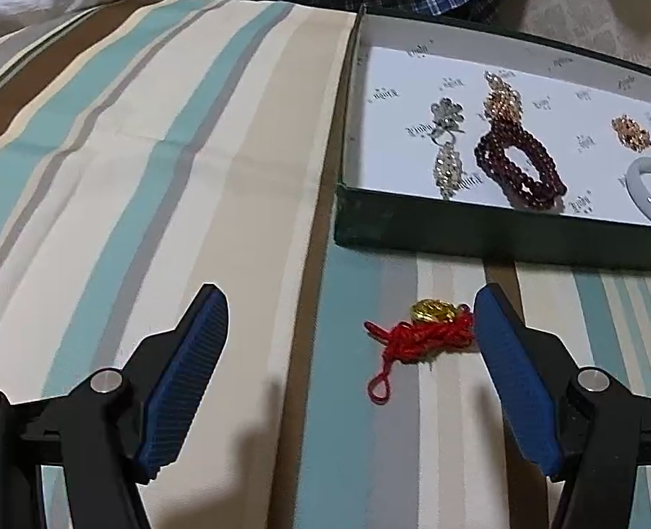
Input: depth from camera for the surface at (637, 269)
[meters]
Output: That's 0.203 meters.
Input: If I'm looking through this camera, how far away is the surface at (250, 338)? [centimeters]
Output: Estimated at 17.2 centimeters.
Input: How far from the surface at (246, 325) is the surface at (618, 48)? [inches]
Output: Just about 38.9 inches.
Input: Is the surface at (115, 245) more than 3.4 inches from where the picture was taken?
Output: Yes
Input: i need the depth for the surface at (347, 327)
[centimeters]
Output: It's roughly 17.9 centimeters from the lens.
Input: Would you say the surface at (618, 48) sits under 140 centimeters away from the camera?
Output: Yes
